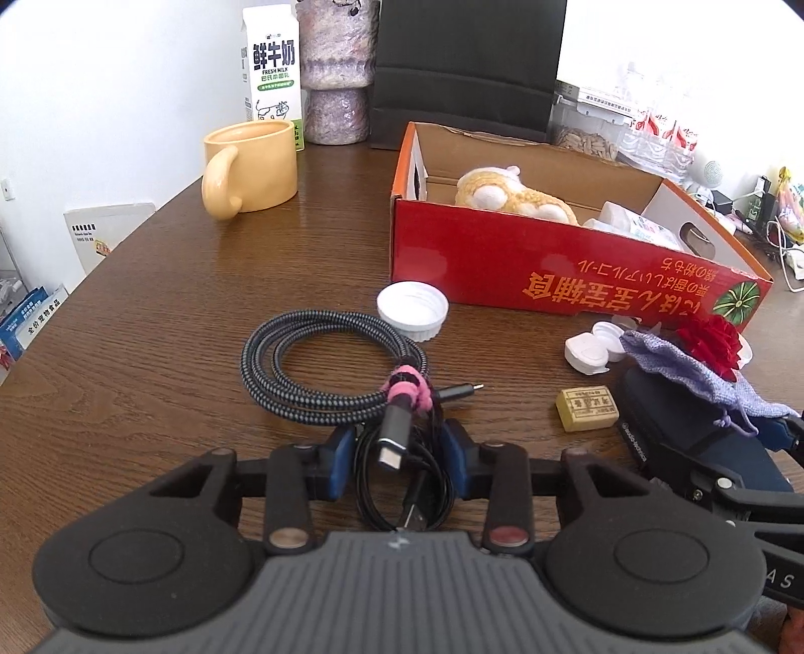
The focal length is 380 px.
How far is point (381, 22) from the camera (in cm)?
38.0
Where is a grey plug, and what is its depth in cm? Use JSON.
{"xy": [389, 432], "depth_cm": 12.0}
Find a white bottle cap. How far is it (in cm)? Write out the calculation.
Position in the image: (412, 311)
Opposite edges: (380, 291), (442, 323)
Apparent span = sqrt((442 - 380)^2 + (323 - 291)^2) = 70 px
Physical span: about 4.2 cm
Distance from the camera = focal length * physical span / apparent span = 380 * 4.2 / 70 = 22.8 cm
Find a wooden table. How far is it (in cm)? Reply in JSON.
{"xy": [151, 352], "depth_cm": 19.8}
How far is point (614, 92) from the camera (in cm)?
45.2
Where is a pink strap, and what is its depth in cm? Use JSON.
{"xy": [406, 390], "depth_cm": 14.5}
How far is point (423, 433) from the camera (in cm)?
15.3
